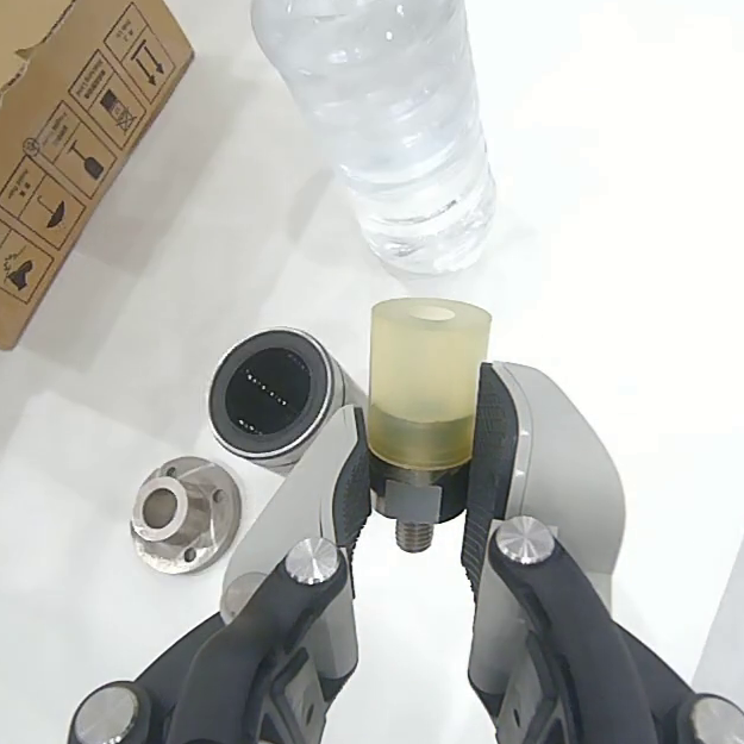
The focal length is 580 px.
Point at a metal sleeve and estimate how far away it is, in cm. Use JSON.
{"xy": [274, 394], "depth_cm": 22.7}
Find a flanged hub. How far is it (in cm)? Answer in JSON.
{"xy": [182, 518], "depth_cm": 25.0}
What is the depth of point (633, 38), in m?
0.313
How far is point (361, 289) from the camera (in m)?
0.298
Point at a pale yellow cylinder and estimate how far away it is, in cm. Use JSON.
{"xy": [424, 379], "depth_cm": 10.8}
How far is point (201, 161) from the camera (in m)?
0.354
